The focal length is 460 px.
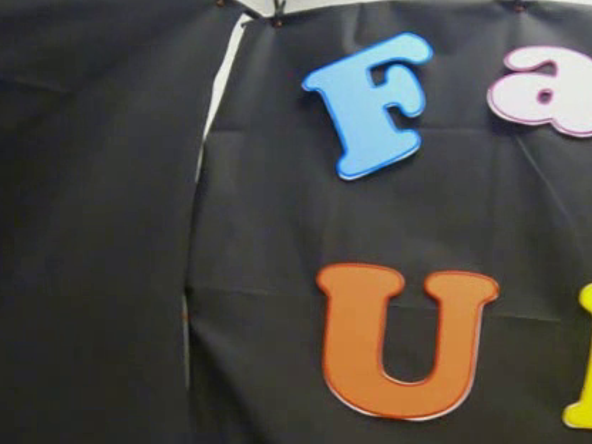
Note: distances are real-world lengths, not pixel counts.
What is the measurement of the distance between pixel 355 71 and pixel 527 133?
36.6cm

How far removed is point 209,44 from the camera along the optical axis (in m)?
0.93

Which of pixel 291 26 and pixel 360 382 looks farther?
pixel 291 26

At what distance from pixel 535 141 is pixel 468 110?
0.14 meters

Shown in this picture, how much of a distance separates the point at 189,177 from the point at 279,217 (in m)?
0.21

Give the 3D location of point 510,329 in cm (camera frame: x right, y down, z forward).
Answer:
(33.8, 18.9, 64.2)

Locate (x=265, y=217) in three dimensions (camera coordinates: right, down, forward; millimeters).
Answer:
(-59, -12, 873)

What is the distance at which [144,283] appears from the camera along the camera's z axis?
0.79m

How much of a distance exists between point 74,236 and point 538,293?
767mm

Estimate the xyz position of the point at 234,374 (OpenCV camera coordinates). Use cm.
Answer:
(-12.8, 31.3, 81.0)

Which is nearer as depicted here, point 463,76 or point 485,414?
point 485,414

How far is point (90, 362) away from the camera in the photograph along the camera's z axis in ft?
2.21

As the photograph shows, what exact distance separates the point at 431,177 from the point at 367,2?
0.52 metres

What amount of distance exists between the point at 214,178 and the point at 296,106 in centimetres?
22.9

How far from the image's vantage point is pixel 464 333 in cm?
67.6

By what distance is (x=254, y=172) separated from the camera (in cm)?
90.7

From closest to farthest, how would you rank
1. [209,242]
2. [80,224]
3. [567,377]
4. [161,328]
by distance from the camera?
[567,377] → [80,224] → [161,328] → [209,242]

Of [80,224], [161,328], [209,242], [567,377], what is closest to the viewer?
[567,377]

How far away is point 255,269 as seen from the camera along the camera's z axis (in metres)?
0.85

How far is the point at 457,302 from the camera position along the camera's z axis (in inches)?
27.35

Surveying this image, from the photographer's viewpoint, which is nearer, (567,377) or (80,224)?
(567,377)

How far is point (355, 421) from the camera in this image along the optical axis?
0.69m

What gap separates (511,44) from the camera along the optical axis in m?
0.76
